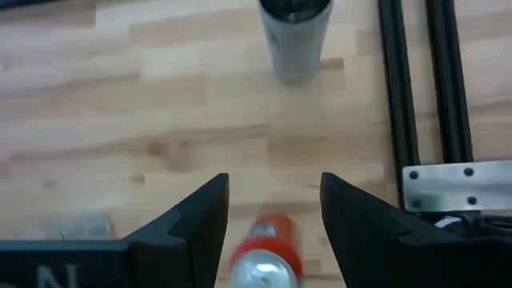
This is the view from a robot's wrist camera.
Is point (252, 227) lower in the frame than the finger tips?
yes
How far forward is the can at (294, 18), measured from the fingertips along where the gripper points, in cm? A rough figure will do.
11
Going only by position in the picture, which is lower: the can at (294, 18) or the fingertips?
the fingertips
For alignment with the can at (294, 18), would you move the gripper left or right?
right
